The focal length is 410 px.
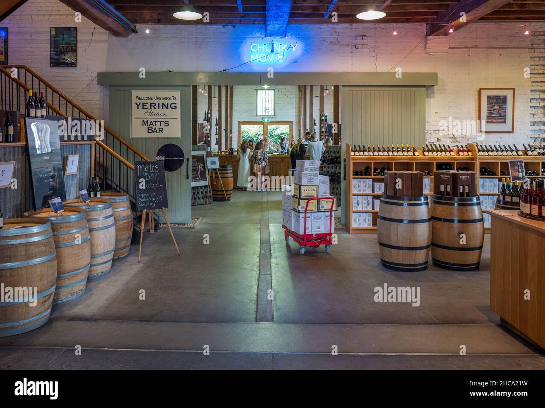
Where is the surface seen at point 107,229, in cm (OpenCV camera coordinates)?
(-185, 29, 467)

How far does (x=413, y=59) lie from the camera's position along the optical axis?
26.7ft

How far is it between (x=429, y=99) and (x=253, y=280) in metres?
5.61

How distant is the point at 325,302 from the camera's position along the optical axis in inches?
160

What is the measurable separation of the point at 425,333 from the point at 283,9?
5249mm

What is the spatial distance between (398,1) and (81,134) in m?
5.49

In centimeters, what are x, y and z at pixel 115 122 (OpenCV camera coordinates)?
(-306, -160, 807)

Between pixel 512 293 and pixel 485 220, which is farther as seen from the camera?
pixel 485 220

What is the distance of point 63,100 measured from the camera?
8079 millimetres

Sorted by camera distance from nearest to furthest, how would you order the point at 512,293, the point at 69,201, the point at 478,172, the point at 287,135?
the point at 512,293, the point at 69,201, the point at 478,172, the point at 287,135

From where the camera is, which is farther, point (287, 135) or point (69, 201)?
point (287, 135)

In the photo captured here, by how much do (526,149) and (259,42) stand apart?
5.53m

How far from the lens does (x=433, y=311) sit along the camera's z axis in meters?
3.85

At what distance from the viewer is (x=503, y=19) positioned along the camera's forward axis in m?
7.97

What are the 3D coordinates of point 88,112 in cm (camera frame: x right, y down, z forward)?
(-362, -180, 815)

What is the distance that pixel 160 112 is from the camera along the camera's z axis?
810 cm

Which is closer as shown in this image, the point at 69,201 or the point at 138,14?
the point at 69,201

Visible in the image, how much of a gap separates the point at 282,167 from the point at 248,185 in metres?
1.33

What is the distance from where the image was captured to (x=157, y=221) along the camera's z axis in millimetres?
8242

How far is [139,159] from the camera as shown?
26.7 ft

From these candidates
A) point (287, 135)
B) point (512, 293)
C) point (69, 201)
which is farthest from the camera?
point (287, 135)

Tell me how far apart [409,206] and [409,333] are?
1888 mm

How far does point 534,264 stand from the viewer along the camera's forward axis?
2991mm
